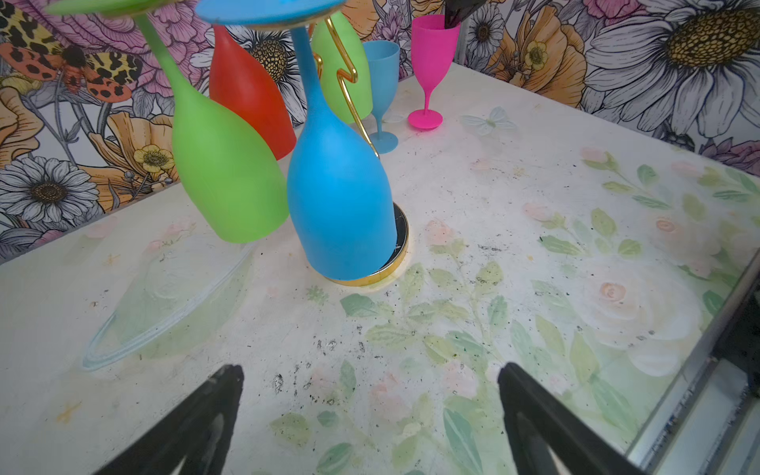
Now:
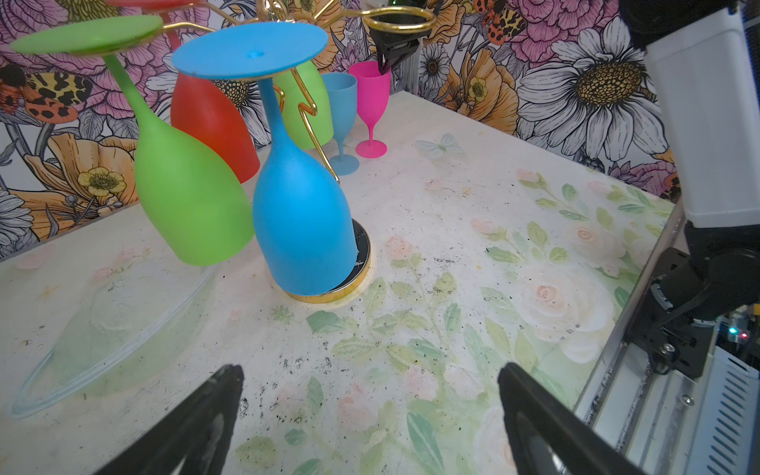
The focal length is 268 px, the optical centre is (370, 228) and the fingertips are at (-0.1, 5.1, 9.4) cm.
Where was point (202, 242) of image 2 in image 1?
[238, 220]
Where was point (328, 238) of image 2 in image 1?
[365, 220]
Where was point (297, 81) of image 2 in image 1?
[337, 45]
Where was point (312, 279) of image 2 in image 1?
[347, 263]
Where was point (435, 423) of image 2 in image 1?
[474, 423]
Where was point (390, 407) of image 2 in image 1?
[425, 400]
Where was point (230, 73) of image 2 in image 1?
[256, 17]
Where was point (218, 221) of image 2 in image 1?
[253, 198]
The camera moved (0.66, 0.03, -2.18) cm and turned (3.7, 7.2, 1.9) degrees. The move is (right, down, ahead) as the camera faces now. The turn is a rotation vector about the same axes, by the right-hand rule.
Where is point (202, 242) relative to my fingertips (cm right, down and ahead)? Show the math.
In image 1: (238, 220)
Lens distortion: small
With the camera's turn undone = (238, 220) rotated by (-3.7, -7.2, -1.9) degrees = (193, 243)
Shift in x = 193 − 202 = -9 px, too small to triangulate
Estimated depth ≈ 23.8 cm
Right of the camera = (x − centre x) × depth ÷ focal length = (202 − 370) × 23.8 ÷ 268 = -14.9 cm
Down from the camera = (y − centre y) × depth ÷ focal length = (242 − 228) × 23.8 ÷ 268 = 1.2 cm
From the fingertips = (right, down, depth) − fingertips = (-14.9, 1.2, 23.8) − (-0.1, 5.1, 9.4) = (-14.8, -3.9, 14.4) cm
If I closed now, would that point be between the fingertips? no
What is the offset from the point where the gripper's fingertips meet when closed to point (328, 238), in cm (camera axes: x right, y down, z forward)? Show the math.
In image 1: (365, 220)
Lens distortion: small
With the camera's turn undone = (365, 220) rotated by (-3.7, -7.2, -1.9) degrees = (331, 238)
Shift in x = 331 − 328 = 3 px, too small to triangulate
Estimated depth ≈ 20.0 cm
Right of the camera = (x − centre x) × depth ÷ focal length = (328 − 370) × 20.0 ÷ 268 = -3.1 cm
Down from the camera = (y − centre y) × depth ÷ focal length = (238 − 228) × 20.0 ÷ 268 = 0.7 cm
From the fingertips = (right, down, depth) − fingertips = (-3.1, 0.7, 20.0) − (-0.1, 5.1, 9.4) = (-3.0, -4.4, 10.6) cm
If I closed now, would that point be between the fingertips? no
